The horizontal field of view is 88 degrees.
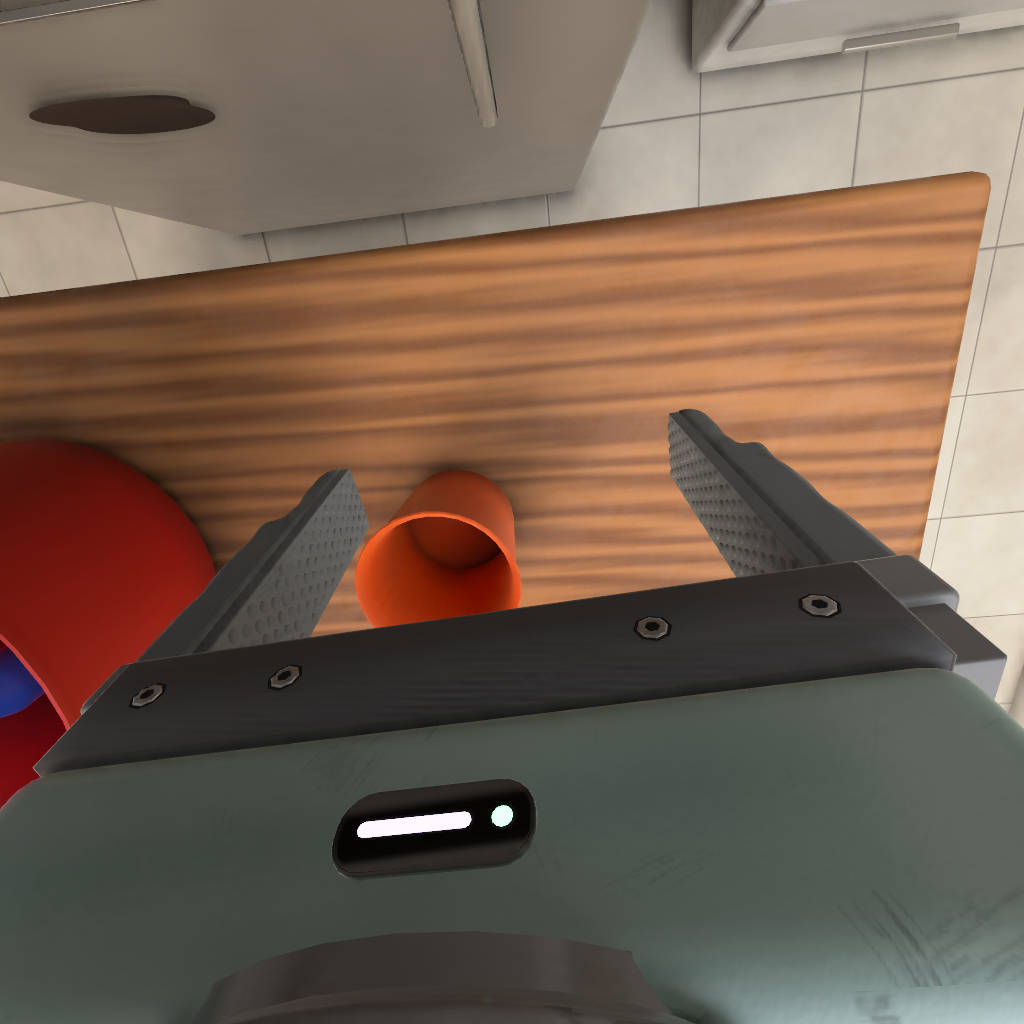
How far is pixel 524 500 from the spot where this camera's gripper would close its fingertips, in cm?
24.1

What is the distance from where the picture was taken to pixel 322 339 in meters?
0.38

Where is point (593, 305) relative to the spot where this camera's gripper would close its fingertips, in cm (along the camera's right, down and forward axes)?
(5.8, -13.2, 18.4)

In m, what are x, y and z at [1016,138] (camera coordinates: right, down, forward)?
(0.964, -0.713, 1.002)

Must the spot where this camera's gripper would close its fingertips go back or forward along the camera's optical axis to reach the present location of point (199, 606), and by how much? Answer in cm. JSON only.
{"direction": "back", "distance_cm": 6.9}

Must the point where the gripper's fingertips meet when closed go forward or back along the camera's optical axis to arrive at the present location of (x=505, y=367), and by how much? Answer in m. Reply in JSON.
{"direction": "forward", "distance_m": 0.202}

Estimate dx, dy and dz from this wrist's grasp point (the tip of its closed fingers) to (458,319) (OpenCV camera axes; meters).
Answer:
(-0.038, -0.124, 0.191)

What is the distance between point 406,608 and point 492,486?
0.11 metres

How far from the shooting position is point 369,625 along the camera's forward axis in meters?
0.47

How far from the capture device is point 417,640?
0.07 m

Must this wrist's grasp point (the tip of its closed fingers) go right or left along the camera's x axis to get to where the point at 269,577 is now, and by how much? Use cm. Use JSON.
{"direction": "left", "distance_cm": 5.8}

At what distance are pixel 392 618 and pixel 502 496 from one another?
0.12 m

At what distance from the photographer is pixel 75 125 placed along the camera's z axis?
47.2cm

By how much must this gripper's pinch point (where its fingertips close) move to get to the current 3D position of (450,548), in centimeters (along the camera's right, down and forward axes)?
(-5.1, 4.5, 25.5)

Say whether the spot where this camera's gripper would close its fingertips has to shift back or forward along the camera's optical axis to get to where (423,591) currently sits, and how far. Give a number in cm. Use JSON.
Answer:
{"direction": "forward", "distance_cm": 21.9}

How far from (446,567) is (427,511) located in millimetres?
134

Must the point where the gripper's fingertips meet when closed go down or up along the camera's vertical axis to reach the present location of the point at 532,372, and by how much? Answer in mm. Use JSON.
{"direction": "up", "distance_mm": 89}

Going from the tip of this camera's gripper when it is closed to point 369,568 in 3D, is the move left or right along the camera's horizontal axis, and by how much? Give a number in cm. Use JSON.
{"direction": "left", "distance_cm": 9.2}

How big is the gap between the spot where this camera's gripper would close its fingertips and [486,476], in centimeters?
23.5

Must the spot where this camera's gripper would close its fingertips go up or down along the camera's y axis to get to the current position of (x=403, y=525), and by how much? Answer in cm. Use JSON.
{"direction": "down", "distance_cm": 2.5}
